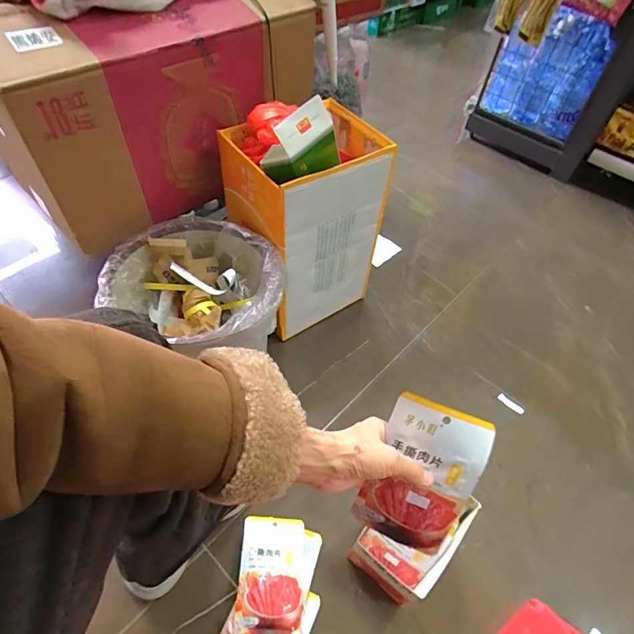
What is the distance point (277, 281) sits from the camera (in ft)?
2.175

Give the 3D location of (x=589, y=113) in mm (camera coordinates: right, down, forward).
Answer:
(741, -552, 1136)

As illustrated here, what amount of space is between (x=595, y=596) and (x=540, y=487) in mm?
172

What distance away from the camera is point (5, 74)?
502 millimetres

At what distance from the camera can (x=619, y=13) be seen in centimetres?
97.3

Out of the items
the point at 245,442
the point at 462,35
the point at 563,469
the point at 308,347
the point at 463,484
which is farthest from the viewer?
the point at 462,35

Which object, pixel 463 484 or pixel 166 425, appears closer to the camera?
pixel 166 425

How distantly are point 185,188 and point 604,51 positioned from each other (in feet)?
3.831

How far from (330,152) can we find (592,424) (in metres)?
0.739

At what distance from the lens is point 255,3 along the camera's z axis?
672 millimetres

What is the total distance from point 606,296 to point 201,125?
1023 mm

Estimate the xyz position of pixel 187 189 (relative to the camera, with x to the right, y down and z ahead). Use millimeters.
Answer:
(-242, -239, 783)

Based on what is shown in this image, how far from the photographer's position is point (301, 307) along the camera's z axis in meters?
0.876

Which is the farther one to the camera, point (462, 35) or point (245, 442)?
point (462, 35)

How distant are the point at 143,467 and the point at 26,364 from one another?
0.101 m

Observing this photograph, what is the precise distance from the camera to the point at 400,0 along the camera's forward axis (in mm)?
1731

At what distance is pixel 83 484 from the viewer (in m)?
0.282

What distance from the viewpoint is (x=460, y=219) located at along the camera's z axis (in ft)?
4.524

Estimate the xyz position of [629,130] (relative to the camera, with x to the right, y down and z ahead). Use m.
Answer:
(0.842, -0.502, 1.126)

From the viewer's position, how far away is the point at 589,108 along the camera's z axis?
1.134 meters

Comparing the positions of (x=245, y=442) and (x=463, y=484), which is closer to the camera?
(x=245, y=442)

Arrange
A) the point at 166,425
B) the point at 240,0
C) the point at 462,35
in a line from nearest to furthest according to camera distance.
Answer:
the point at 166,425 → the point at 240,0 → the point at 462,35

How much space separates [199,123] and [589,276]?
1.012 metres
